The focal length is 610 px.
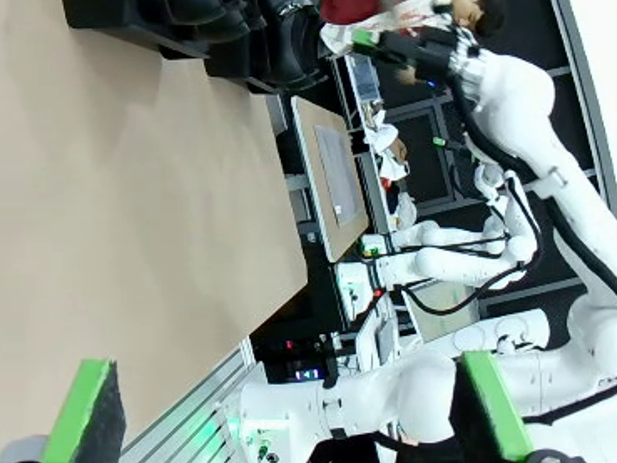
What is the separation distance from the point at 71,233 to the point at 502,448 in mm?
443

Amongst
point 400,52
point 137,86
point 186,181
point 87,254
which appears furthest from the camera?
point 400,52

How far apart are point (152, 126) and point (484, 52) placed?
22.09 inches

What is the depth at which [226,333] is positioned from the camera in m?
0.773

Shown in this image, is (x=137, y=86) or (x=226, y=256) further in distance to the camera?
(x=226, y=256)

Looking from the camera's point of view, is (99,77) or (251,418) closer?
(99,77)

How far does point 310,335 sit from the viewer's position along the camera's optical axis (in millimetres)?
2131

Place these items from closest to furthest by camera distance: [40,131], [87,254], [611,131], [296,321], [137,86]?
[40,131]
[87,254]
[137,86]
[296,321]
[611,131]

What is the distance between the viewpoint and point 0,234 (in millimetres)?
401

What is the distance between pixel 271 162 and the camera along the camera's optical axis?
3.845 feet

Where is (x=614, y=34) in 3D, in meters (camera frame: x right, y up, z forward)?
(2.465, 1.548, 4.254)

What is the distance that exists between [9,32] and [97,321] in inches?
10.19

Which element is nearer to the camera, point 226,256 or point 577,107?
point 226,256

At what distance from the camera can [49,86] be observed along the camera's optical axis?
491 millimetres

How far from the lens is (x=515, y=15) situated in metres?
4.677

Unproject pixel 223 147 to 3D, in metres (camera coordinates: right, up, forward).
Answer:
(-0.130, 0.127, 0.913)

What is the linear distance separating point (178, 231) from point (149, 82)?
184 mm

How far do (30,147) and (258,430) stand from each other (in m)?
0.723

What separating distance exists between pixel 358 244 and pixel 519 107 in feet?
6.491

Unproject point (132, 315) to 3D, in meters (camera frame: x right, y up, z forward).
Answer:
(-0.167, -0.081, 0.561)

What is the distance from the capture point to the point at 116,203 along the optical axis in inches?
22.62

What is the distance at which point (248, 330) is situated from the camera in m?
0.855

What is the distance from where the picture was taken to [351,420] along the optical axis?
1.012m
